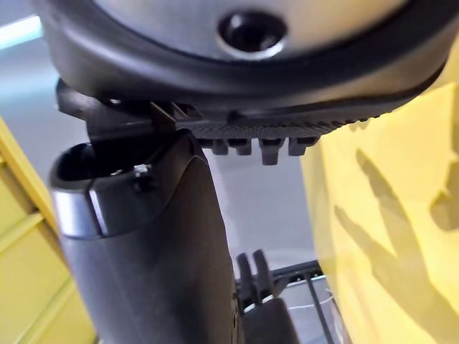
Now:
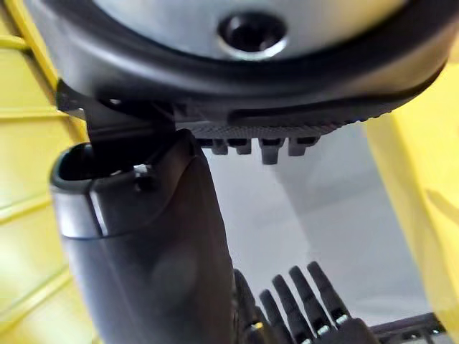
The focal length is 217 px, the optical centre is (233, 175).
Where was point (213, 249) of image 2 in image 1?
on the gripper
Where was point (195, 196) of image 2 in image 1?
on the gripper
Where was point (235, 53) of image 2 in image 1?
moved
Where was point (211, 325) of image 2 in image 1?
on the gripper
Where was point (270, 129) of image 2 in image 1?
on the gripper
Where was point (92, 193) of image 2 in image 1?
on the gripper
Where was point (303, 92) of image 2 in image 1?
on the gripper
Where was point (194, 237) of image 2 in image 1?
on the gripper
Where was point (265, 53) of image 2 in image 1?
moved
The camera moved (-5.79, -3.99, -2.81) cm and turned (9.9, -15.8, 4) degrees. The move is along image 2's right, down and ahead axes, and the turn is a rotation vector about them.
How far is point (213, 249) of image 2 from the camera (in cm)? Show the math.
In image 1: it moves with the camera, so can't triangulate
Depth by eye ≈ 7.1 cm
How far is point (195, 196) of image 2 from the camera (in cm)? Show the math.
In image 1: it moves with the camera, so can't triangulate
Depth by eye ≈ 6.5 cm
